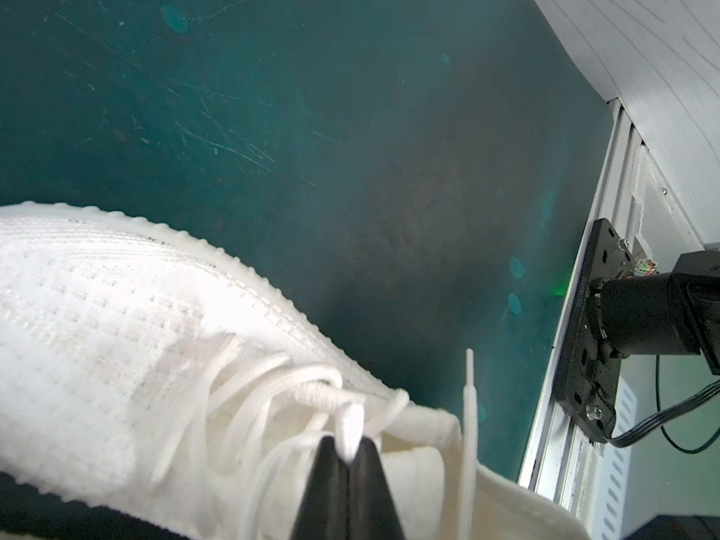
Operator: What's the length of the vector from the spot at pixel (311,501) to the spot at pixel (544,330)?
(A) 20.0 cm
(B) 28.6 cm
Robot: (B)
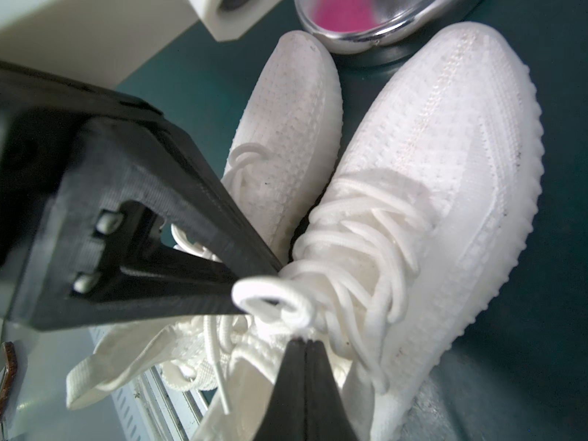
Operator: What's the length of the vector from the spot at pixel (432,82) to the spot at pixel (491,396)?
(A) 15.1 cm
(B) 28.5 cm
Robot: (A)
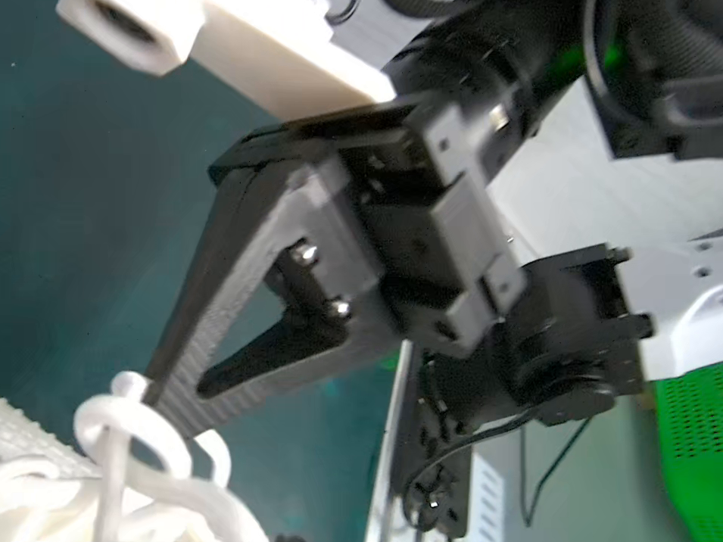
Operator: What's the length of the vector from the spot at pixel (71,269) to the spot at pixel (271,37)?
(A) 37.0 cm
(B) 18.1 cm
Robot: (B)
